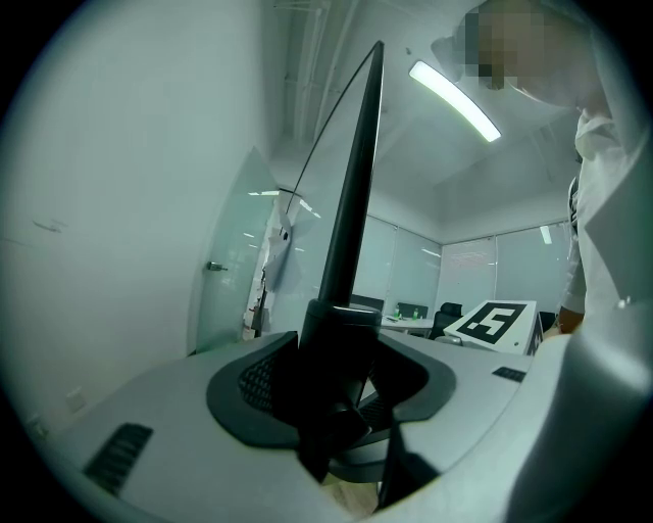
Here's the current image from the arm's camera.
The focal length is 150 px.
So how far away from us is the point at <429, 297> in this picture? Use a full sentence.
In camera coordinates, the point at <429, 297> has a depth of 2.498 m.
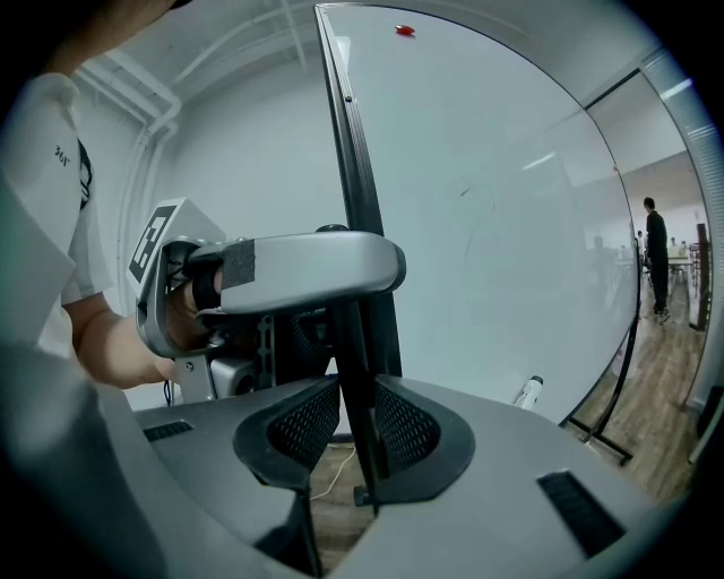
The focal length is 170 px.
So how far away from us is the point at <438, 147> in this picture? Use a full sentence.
In camera coordinates, the point at <438, 147> has a depth of 0.755 m.
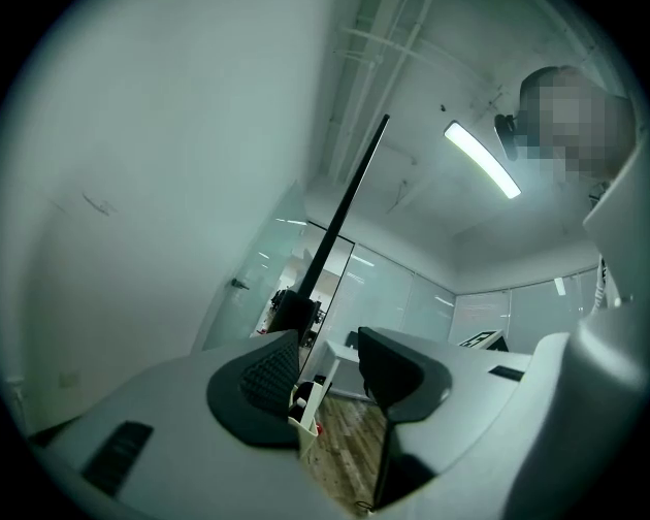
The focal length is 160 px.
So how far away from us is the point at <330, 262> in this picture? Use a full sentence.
In camera coordinates, the point at <330, 262> has a depth of 2.377 m.
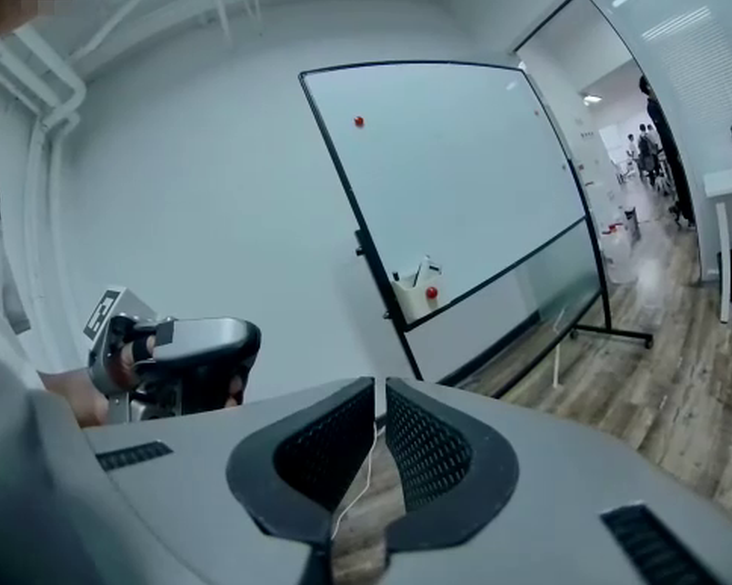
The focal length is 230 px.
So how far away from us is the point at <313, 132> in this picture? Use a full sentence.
In camera coordinates, the point at <313, 132> has a depth of 1.206 m.
